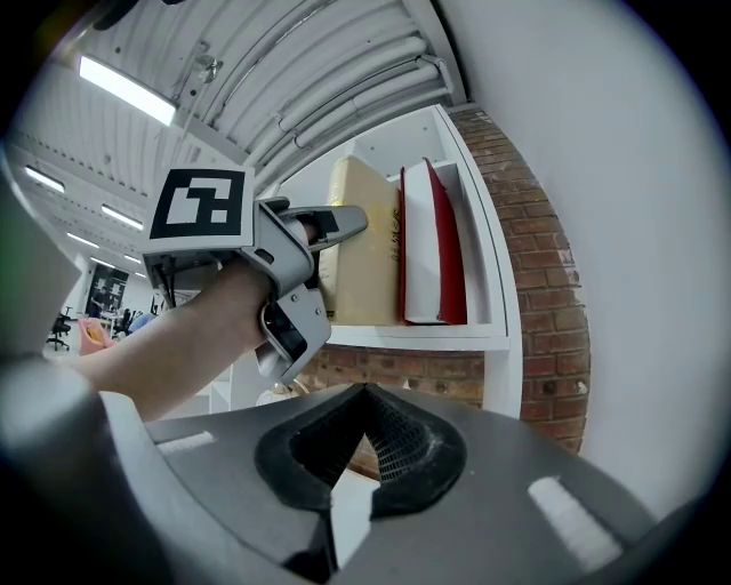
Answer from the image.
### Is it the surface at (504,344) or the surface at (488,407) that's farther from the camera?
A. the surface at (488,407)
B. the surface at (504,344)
A

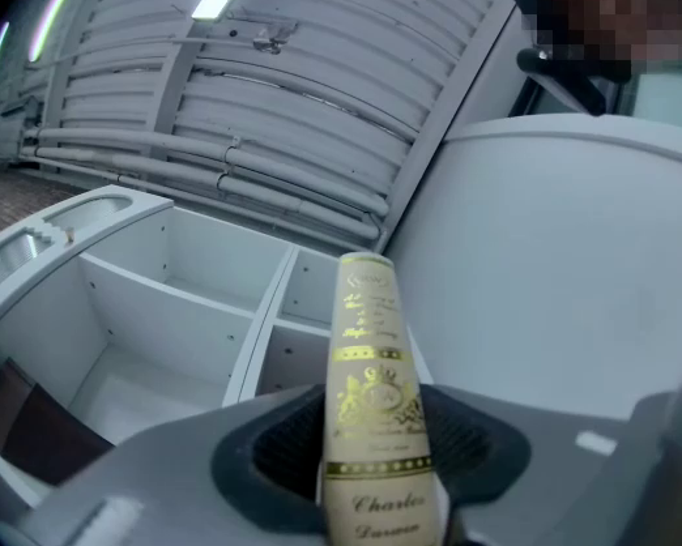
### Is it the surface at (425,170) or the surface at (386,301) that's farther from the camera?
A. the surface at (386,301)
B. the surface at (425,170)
B

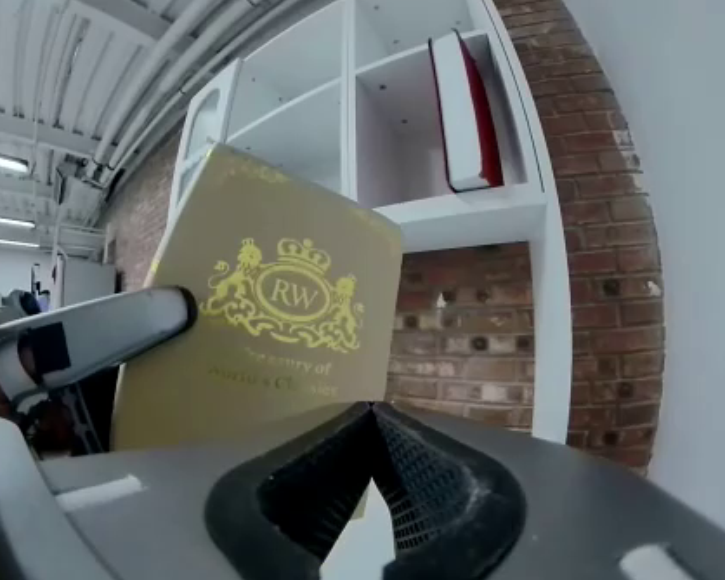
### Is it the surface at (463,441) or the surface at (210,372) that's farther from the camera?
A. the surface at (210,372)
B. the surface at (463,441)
A

